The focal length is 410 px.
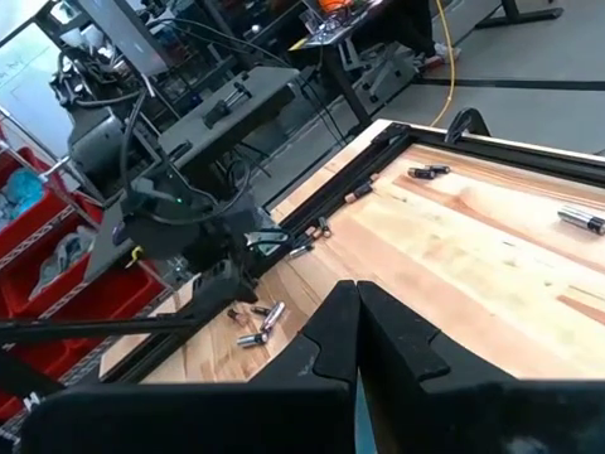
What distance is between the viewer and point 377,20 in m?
2.712

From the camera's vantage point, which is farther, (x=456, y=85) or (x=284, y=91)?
(x=456, y=85)

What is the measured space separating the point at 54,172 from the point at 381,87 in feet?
7.790

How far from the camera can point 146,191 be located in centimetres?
40.3

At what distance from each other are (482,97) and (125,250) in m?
2.289

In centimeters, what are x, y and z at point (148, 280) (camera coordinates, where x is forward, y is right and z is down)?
(244.1, -90.3, 31.5)

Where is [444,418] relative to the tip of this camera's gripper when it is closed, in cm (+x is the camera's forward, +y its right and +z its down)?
(-6.0, 0.1, 0.4)

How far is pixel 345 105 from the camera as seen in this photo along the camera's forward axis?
3.459 m

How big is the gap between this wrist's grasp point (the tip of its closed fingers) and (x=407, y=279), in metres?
0.408

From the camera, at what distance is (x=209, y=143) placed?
41.87 inches

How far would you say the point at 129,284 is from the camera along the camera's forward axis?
7.887 feet

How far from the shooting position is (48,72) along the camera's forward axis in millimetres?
2712

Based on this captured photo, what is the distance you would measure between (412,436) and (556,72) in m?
2.731

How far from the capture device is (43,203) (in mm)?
2086

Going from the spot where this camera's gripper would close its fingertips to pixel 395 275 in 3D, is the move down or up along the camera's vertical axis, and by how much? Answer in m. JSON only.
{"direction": "down", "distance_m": 0.043}

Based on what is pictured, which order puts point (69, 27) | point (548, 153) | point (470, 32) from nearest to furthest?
1. point (548, 153)
2. point (69, 27)
3. point (470, 32)

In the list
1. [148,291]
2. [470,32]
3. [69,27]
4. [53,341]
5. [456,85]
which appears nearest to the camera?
[53,341]

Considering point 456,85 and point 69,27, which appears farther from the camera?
point 69,27

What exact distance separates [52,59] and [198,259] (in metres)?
2.900

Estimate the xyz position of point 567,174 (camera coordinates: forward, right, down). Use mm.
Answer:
(458, 309, -61)

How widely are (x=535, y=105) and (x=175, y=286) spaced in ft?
7.670

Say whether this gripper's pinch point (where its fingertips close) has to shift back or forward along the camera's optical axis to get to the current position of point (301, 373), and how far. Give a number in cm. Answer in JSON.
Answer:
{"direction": "back", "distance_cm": 4.9}

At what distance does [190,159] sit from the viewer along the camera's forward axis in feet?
3.490

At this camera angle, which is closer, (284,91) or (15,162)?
(284,91)

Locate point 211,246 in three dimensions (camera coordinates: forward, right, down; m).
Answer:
(0.484, -0.106, 0.023)

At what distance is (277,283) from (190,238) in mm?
253

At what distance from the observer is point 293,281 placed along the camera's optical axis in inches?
25.21
